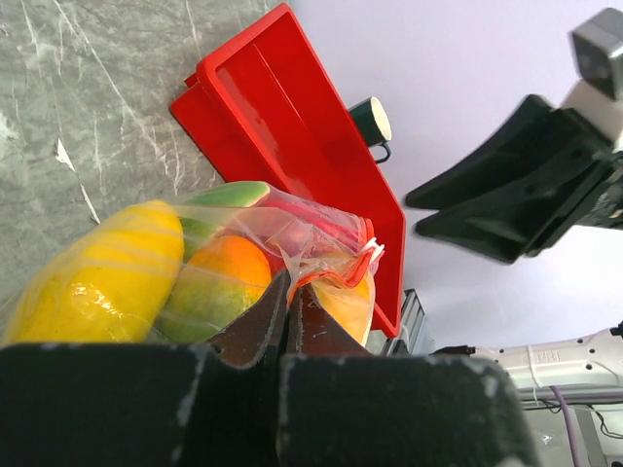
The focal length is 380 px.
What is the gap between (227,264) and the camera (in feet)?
0.64

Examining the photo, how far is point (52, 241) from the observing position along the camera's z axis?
27.2 cm

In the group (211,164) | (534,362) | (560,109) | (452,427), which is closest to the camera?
(452,427)

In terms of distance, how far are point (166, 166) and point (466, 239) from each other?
28.7 centimetres

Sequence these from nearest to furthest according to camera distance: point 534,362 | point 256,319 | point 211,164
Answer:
point 256,319, point 211,164, point 534,362

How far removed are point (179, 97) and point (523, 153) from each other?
32.4 centimetres

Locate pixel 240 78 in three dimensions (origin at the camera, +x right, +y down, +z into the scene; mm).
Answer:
(-97, -220, 530)

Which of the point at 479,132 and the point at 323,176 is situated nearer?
the point at 323,176

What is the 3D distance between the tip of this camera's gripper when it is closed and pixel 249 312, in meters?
0.05

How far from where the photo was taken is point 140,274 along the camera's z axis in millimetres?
180

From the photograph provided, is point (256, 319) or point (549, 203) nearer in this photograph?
point (256, 319)

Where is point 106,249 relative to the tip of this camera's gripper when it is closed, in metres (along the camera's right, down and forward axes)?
(-0.091, -0.011, 0.031)

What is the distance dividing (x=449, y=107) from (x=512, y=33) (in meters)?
0.16

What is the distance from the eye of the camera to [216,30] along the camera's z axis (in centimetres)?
52.2

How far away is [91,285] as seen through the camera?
0.17 metres

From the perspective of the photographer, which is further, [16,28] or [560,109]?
[16,28]

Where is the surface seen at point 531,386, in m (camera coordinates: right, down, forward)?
(0.314, 0.213, 0.533)

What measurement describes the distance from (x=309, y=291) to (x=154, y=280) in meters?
0.10

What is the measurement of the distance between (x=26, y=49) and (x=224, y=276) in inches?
10.50

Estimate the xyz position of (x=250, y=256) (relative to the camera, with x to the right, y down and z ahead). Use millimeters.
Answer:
(-31, 11, 200)

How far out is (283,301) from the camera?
4.43 inches

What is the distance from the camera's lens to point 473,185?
0.30 m

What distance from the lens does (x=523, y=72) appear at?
2.271ft

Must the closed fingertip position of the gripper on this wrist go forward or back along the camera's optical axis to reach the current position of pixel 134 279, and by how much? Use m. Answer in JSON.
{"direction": "forward", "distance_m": 0.028}

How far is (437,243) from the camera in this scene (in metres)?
0.86

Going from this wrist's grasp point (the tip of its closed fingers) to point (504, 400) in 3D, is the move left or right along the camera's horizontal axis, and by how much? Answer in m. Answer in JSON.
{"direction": "right", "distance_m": 0.022}

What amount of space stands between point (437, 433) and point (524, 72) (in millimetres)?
828
